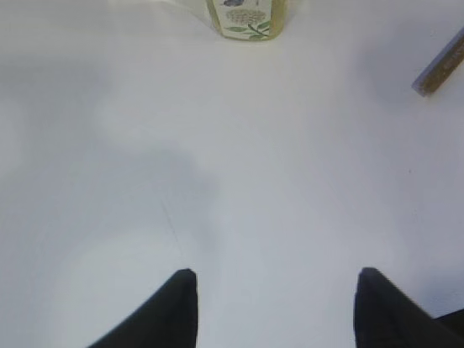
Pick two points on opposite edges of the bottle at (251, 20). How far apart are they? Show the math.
True span ≈ 5.3 cm
Edge pixels: (213, 20), (283, 20)
Span in the image = 283 − 213 = 70 px
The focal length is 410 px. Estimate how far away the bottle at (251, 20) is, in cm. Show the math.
Depth = focal length × true span / span in the image = 410 × 5.3 / 70 = 31.0 cm
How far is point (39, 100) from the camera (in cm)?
33.8
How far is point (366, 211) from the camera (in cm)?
33.8
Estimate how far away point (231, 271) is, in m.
0.337
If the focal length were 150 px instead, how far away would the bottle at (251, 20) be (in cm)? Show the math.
Depth = focal length × true span / span in the image = 150 × 5.3 / 70 = 11.4 cm
